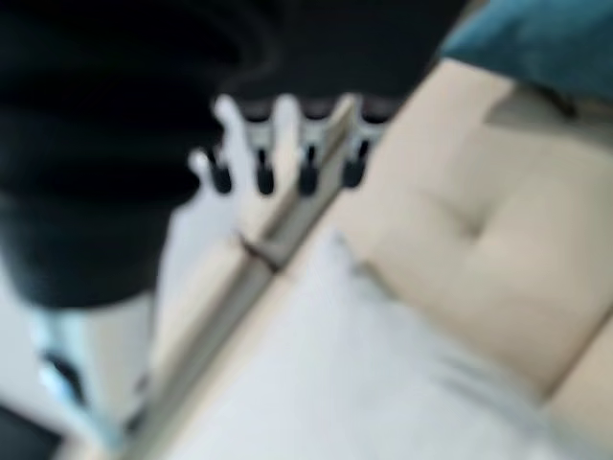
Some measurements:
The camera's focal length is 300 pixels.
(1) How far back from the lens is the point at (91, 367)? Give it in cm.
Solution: 13.1
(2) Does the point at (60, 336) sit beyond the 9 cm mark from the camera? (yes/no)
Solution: yes
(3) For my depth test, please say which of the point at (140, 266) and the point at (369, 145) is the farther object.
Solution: point at (369, 145)
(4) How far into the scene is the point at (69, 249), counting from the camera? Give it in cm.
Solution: 9.0
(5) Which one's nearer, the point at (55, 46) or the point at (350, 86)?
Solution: point at (55, 46)
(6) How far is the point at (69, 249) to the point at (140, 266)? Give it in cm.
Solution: 2.1
